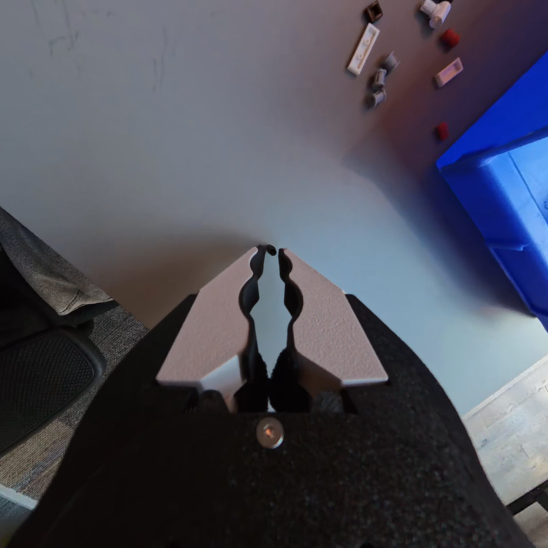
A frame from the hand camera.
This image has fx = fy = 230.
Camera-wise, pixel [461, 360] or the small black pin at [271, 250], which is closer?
The small black pin at [271, 250] sits closer.
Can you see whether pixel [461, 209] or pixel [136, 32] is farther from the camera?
Pixel [461, 209] lies farther out.
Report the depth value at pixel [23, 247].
Roughly 252 millimeters.
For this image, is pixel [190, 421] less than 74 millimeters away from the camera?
yes
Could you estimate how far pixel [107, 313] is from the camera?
Somewhere near 896 millimeters.
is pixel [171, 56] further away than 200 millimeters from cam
no
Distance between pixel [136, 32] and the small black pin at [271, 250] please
Best guess: 138 millimeters.
